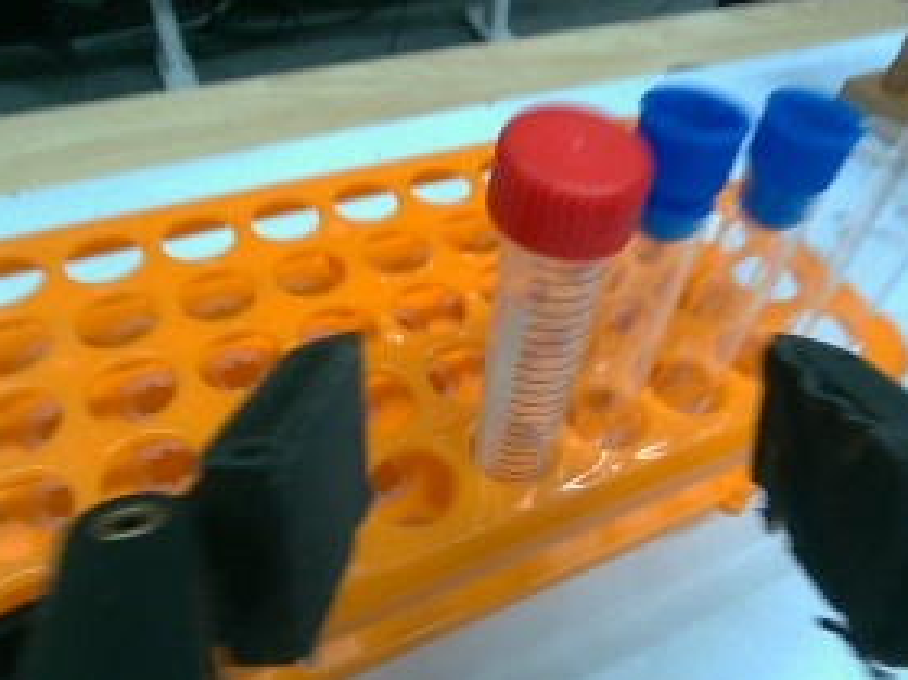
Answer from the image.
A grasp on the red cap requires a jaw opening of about 2 cm.
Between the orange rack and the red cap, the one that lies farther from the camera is the orange rack.
